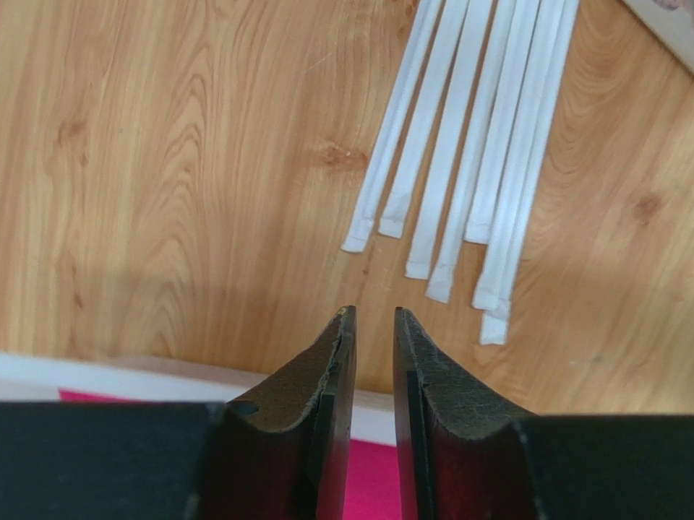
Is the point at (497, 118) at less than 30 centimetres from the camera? yes
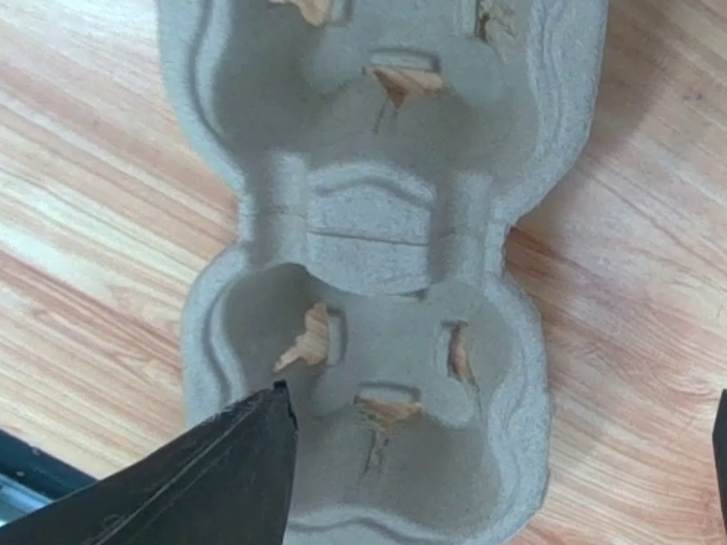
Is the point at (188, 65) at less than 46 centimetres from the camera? yes
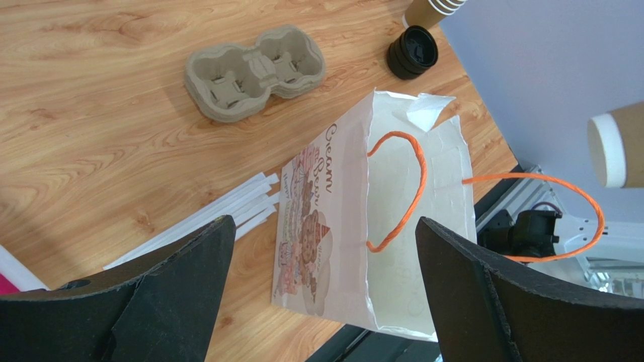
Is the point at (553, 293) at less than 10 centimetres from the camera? yes
